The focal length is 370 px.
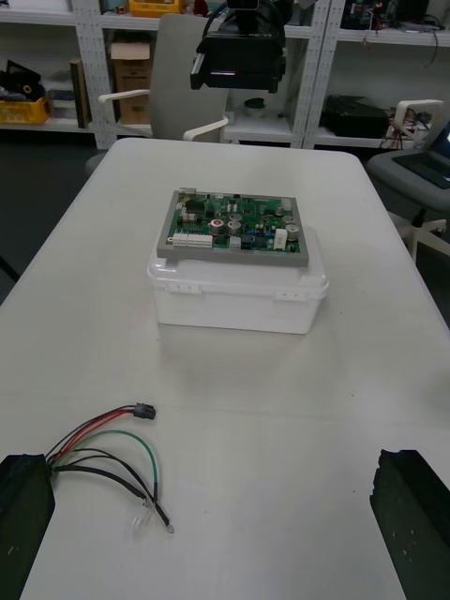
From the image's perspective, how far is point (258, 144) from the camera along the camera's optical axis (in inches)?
106.41

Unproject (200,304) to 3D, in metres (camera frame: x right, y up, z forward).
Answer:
(-0.031, -0.008, 0.524)

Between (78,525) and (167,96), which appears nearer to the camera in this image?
(78,525)

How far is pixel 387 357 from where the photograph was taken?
548 millimetres

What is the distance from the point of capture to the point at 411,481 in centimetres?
8.9

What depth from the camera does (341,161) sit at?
1074 millimetres

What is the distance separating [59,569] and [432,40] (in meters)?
2.947

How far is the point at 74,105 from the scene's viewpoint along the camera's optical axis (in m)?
2.472

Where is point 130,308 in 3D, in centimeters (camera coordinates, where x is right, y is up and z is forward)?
(-14.7, -1.7, 59.5)

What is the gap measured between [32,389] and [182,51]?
57.20 inches

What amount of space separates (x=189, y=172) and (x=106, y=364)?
62.2 centimetres

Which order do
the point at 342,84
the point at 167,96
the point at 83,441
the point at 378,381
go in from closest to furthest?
the point at 83,441, the point at 378,381, the point at 167,96, the point at 342,84

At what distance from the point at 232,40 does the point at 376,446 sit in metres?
0.534

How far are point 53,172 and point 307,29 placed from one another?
1774 millimetres

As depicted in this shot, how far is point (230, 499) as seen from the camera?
1.295ft

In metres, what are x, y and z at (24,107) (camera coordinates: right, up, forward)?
(-1.329, 1.294, 2.456)

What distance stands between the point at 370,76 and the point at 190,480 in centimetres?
298.4

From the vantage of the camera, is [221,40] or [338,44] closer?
[221,40]

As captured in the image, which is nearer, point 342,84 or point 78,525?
point 78,525

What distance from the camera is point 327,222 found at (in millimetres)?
821

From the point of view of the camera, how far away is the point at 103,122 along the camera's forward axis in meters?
2.446

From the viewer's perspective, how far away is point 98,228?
2.497 ft

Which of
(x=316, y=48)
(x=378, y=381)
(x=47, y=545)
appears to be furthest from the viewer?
(x=316, y=48)
